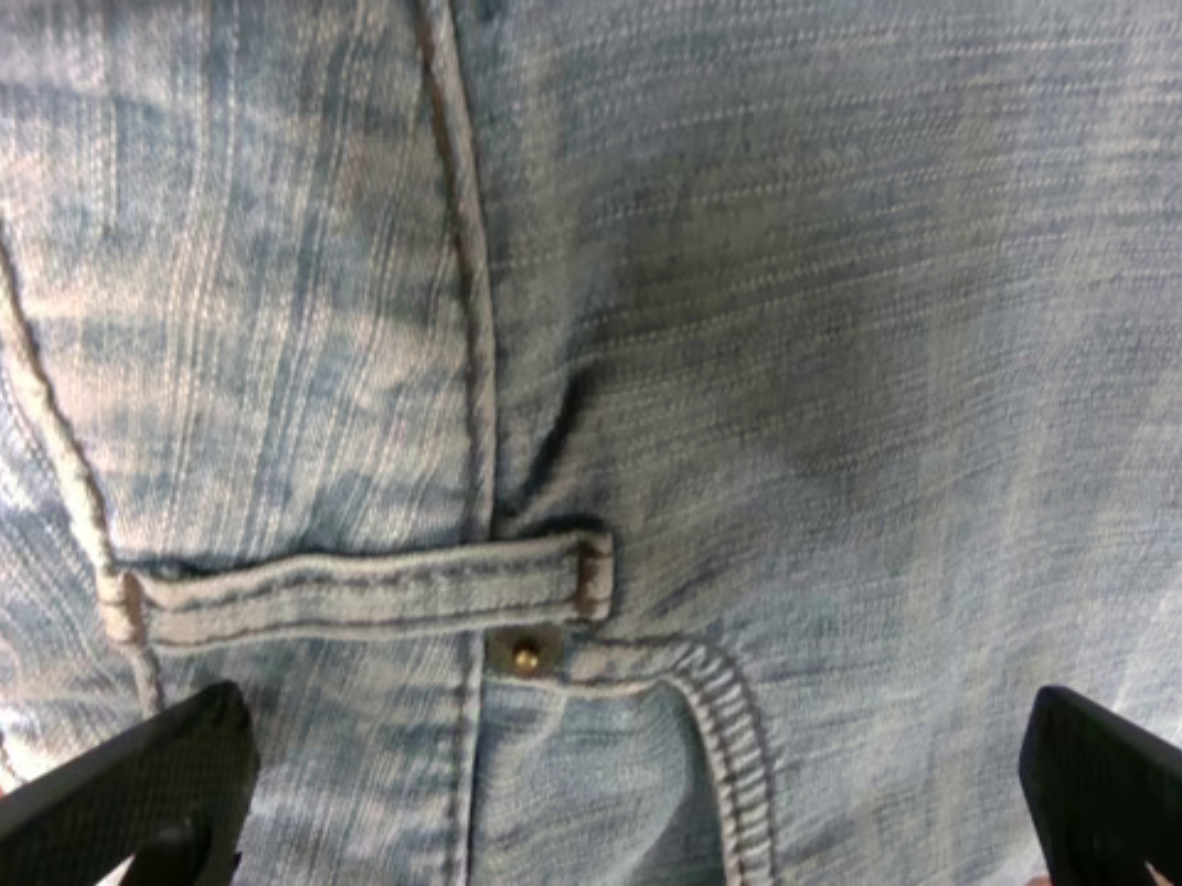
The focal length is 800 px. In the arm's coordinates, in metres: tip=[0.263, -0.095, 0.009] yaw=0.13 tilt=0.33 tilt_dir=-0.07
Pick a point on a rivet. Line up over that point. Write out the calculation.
Rivet: at (523, 655)
Where the gripper would land: (588, 611)
Error right in the picture ≈ -0.010 m
Error up in the picture ≈ -0.006 m
Picture right, in the arm's axes = (cos(yaw), sin(yaw)) = (cos(0.13), sin(0.13)) = (0.992, 0.130)
Picture up, in the arm's axes = (-sin(yaw), cos(yaw)) = (-0.130, 0.992)
Move = error right × picture right + error up × picture up = -0.010 × (0.992, 0.130) + (-0.006) × (-0.130, 0.992) = (-0.009, -0.007) m
Goal = tip + move = (0.263, -0.095) + (-0.009, -0.007) = (0.254, -0.102) m
Distance to move = √((-0.009)² + (-0.007)²) = 0.011 m
Already lined up (within 0.02 m)? 0.011 < 0.02, so yes
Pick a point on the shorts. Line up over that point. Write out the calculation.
Shorts: at (843, 370)
Where the gripper would land: (588, 611)
Error right in the picture ≈ 0.036 m
Error up in the picture ≈ 0.033 m
Picture right, in the arm's axes = (cos(yaw), sin(yaw)) = (cos(0.13), sin(0.13)) = (0.992, 0.130)
Picture up, in the arm's axes = (-sin(yaw), cos(yaw)) = (-0.130, 0.992)
Move = error right × picture right + error up × picture up = 0.036 × (0.992, 0.130) + 0.033 × (-0.130, 0.992) = (0.031, 0.037) m
Goal = tip + move = (0.263, -0.095) + (0.031, 0.037) = (0.294, -0.058) m
Distance to move = √(0.031² + 0.037²) = 0.048 m
Already lined up (within 0.02 m)? 0.048 ≥ 0.02, so no
